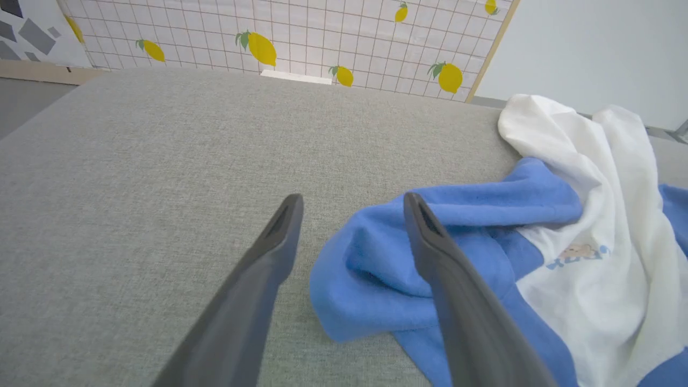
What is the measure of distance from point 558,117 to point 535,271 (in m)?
0.208

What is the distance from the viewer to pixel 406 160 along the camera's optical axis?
0.842 feet

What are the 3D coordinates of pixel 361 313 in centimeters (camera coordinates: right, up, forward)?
(1.0, -6.3, 12.8)

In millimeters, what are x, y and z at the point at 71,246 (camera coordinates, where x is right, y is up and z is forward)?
(-172, -41, 162)

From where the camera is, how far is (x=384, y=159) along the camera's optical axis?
255 mm

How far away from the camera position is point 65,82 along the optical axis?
0.911 metres

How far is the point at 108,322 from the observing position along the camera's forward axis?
0.137 meters

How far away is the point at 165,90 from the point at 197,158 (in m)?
0.149

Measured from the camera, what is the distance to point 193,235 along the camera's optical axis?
17.8 centimetres

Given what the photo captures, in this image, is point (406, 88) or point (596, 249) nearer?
point (596, 249)

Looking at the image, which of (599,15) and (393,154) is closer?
(393,154)

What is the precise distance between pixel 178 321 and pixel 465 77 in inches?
37.79

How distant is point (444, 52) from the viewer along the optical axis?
80.2cm

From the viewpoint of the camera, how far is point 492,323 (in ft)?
0.203

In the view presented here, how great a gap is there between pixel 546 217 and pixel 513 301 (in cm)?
6.6

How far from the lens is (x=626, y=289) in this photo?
0.171m

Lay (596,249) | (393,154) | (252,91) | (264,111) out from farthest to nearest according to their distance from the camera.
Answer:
(252,91), (264,111), (393,154), (596,249)

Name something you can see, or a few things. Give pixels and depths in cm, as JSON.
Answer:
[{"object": "blue sleeve", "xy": [376, 258], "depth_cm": 14.6}]
